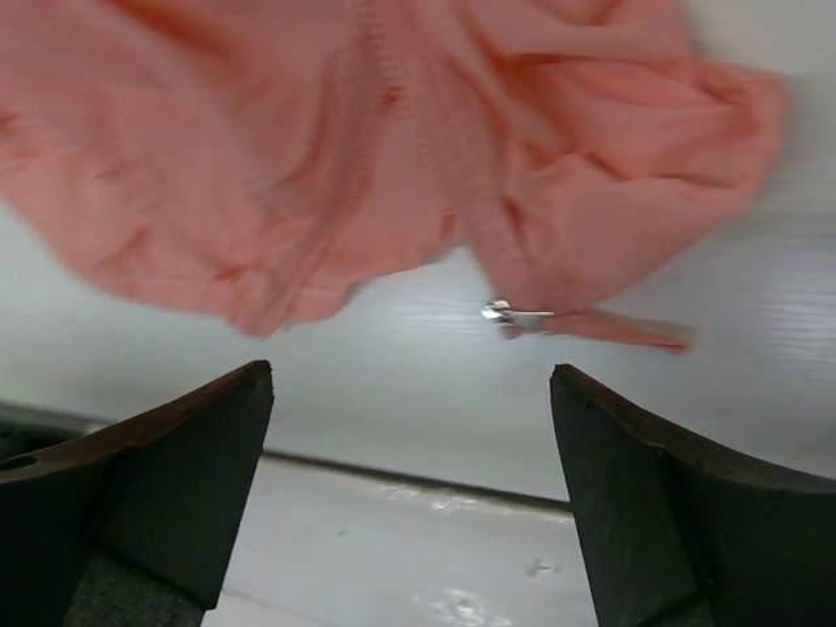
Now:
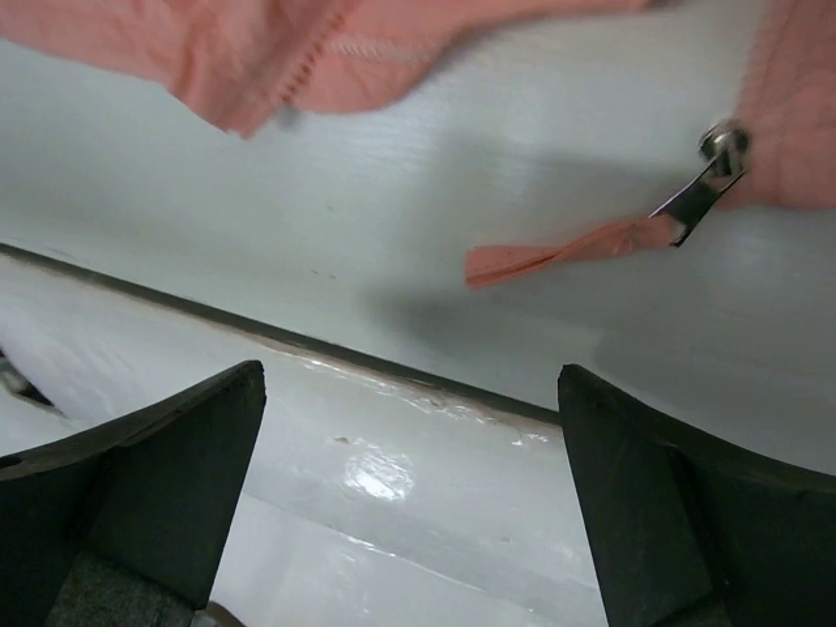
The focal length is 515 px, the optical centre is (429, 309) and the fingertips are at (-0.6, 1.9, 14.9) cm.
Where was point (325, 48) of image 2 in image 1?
[300, 293]
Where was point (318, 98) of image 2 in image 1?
[298, 316]
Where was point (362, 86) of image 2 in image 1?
[318, 308]
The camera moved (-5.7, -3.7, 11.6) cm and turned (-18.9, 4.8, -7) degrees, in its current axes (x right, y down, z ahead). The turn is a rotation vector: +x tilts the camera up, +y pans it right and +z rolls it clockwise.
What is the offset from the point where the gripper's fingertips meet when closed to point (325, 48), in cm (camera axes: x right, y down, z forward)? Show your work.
Match in image 1: (300, 293)
Lens distortion: small
Without the rotation = (300, 293) rotated by (18.9, -4.8, 7) degrees = (256, 91)
Shift in x = 256 - 325 = -69 px
Pixels from centre = 256 - 429 = -173 px
Depth = (focal length × move right - pixels from centre × move ahead) / shift = (515 × (-5.7) - (-173) × 11.6) / (-69) = (-2935.5 - (-2006.8)) / (-69) = -928.7 / (-69) = 13.5 cm
Right of the camera = (x - centre x) × depth / focal length = (325 - 429) × 13.5 / 515 = -2.7 cm
Down from the camera = (y - centre y) × depth / focal length = (48 - 309) × 13.5 / 515 = -6.8 cm
Offset = (right, down, depth) - fingertips = (-2.7, -6.8, 13.5) - (-0.6, 1.9, 14.9) = (-2.1, -8.7, -1.4) cm
Between the fingers? no
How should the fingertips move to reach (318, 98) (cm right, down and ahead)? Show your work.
Match in image 1: (298, 316)
Lens distortion: small
Without the rotation = (298, 316) rotated by (18.9, -4.8, 7) degrees = (253, 118)
Shift in x = 253 - 318 = -65 px
Pixels from centre = 253 - 429 = -176 px
Depth = (focal length × move right - pixels from centre × move ahead) / shift = (515 × (-5.7) - (-176) × 11.6) / (-65) = (-2935.5 - (-2041.6)) / (-65) = -893.9 / (-65) = 13.8 cm
Right of the camera = (x - centre x) × depth / focal length = (318 - 429) × 13.8 / 515 = -3.0 cm
Down from the camera = (y - centre y) × depth / focal length = (98 - 309) × 13.8 / 515 = -5.7 cm
Offset = (right, down, depth) - fingertips = (-3.0, -5.7, 13.8) - (-0.6, 1.9, 14.9) = (-2.4, -7.6, -1.1) cm
Between the fingers? no
